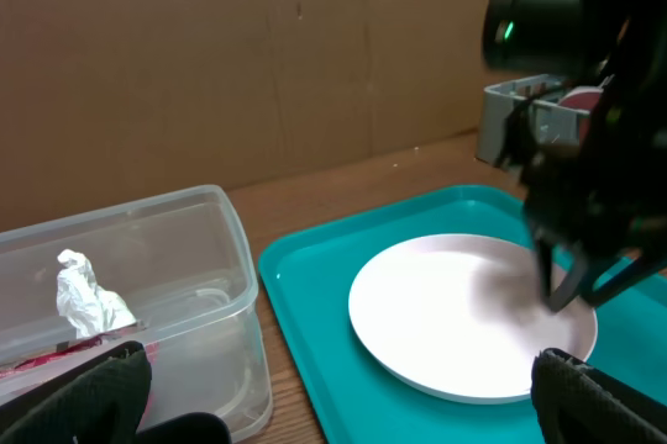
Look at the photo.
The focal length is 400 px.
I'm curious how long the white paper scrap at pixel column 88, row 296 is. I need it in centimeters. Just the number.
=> 6.6
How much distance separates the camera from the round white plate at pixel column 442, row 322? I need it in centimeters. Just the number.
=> 32.3
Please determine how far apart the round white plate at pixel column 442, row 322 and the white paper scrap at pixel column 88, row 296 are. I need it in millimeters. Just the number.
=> 263
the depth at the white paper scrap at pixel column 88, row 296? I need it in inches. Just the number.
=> 10.9
